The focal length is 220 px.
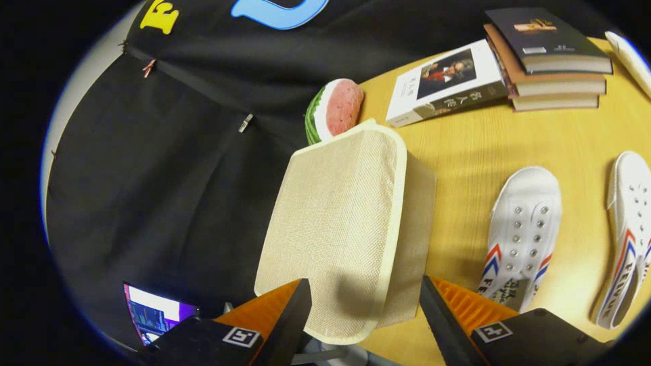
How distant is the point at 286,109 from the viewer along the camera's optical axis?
3.455 feet

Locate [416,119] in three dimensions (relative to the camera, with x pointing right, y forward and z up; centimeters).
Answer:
(18.7, 42.6, 15.9)

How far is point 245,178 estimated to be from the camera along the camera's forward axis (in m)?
1.073

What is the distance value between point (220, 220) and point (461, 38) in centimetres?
127.4

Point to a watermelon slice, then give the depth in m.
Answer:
(337, 109), 0.549 m

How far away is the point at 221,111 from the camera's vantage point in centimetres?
102.9

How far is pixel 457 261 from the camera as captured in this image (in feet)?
0.849

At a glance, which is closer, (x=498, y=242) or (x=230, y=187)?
(x=498, y=242)

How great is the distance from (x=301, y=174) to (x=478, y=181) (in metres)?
0.277

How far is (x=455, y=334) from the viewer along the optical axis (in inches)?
2.39

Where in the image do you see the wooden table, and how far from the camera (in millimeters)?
(469,143), 321 millimeters

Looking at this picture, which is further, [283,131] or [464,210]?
[283,131]

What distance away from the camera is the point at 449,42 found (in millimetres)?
495

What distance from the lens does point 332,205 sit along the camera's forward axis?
244 millimetres

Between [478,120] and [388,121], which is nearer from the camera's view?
[478,120]

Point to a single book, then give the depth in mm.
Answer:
[449, 82], 327 mm

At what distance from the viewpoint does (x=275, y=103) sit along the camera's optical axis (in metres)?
1.023

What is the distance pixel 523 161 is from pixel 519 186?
87 mm

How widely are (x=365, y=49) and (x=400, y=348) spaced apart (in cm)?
93.3

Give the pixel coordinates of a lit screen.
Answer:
(154,312)

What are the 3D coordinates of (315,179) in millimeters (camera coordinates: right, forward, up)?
(-15, 301, 5)

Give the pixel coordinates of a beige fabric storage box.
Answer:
(418, 238)
